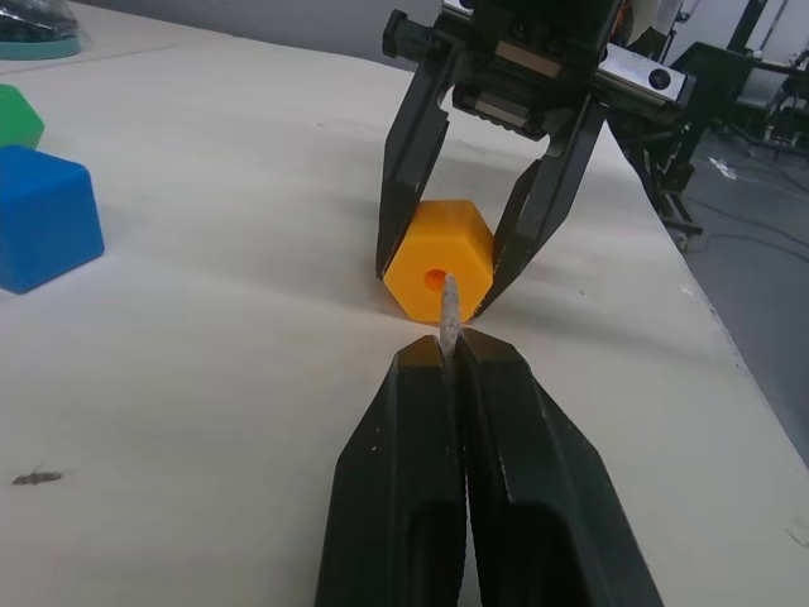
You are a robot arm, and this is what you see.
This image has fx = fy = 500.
real distance the green block @ (20,125) to the blue block @ (48,215) (centimetres) = 9.0
the orange-yellow block @ (448,239) width across (centimetres) = 2.8
lens-to-orange-yellow block @ (448,239) distance (centimetres) = 13.6
the blue block @ (48,215)/the green block @ (20,125) closer to camera = blue block
